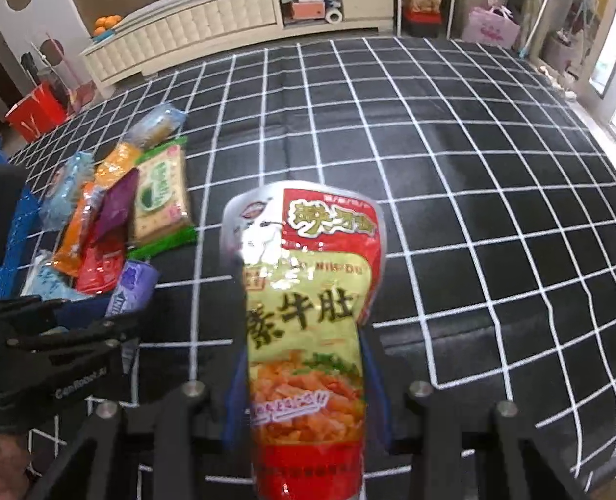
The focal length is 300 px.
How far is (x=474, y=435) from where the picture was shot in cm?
6.1

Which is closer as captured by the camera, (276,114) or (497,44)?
(276,114)

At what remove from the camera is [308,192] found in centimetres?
14.2

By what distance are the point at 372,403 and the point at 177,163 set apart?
26.6 cm

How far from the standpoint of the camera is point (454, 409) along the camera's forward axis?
0.07 metres

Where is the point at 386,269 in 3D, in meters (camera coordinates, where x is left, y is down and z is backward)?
(-0.054, 0.014, -0.203)

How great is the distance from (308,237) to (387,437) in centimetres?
8.2

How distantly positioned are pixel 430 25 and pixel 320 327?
69.40 inches

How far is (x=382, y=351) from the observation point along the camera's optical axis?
0.10m

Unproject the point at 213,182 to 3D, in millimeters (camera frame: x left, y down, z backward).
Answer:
(88, -63, -264)

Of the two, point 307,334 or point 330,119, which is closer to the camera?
point 307,334

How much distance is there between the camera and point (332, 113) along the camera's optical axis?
0.960ft

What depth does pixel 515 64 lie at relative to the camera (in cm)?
33.8

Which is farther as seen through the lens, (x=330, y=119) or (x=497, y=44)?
(x=497, y=44)

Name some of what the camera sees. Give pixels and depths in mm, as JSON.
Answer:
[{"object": "red-and-yellow foil snack pouch", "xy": [305, 314], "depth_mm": 104}]

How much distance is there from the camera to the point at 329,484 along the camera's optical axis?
0.08m

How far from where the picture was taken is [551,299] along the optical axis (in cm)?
17.0
